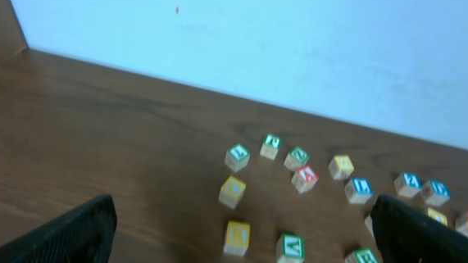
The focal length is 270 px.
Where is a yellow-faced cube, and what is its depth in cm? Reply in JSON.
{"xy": [234, 188], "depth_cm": 40.5}
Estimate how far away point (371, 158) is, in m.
0.550
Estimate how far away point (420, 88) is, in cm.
55.1
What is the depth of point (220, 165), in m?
0.469
